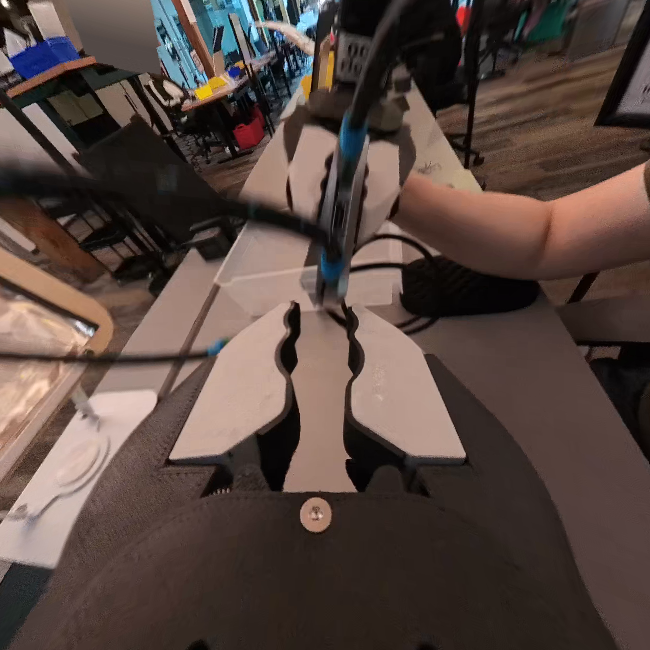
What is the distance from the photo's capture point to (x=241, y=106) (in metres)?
3.895

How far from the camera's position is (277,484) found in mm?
312

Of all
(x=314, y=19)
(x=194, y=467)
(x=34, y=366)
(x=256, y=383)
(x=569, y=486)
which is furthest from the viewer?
(x=314, y=19)

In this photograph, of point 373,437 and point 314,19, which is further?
point 314,19

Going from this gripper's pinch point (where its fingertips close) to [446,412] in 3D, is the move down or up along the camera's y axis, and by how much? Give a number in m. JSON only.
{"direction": "down", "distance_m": 0.033}

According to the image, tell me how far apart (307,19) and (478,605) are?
22.262 ft

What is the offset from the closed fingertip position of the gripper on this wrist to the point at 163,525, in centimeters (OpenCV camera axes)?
(-2.8, 4.5, -9.5)

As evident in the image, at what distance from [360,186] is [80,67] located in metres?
2.490

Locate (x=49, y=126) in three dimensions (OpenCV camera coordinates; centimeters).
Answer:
(-346.4, -249.0, 342.6)

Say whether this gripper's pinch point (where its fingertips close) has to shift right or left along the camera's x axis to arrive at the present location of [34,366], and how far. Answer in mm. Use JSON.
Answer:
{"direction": "left", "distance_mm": 326}

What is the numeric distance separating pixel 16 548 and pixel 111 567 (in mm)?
530

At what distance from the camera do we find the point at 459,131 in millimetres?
2434

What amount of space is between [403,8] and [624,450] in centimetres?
37.0

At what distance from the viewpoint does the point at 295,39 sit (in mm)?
1661

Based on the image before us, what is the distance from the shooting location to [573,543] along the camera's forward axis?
224 mm

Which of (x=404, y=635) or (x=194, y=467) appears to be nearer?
(x=404, y=635)

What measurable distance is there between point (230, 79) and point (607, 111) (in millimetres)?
4642

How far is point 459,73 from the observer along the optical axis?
1.680m

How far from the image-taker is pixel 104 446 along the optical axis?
40.8 cm

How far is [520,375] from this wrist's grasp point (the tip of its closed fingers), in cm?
29.6

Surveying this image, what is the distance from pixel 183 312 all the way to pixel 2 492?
1.542 m

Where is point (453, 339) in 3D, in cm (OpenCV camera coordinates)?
(17.5, 2.0, 37.2)

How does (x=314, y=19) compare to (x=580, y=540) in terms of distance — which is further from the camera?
(x=314, y=19)

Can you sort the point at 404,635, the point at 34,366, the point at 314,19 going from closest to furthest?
1. the point at 404,635
2. the point at 34,366
3. the point at 314,19

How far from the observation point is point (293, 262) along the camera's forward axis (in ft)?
1.953

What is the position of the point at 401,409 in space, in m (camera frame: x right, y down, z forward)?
(0.021, 0.023, 0.075)

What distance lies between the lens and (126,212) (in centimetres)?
168.4
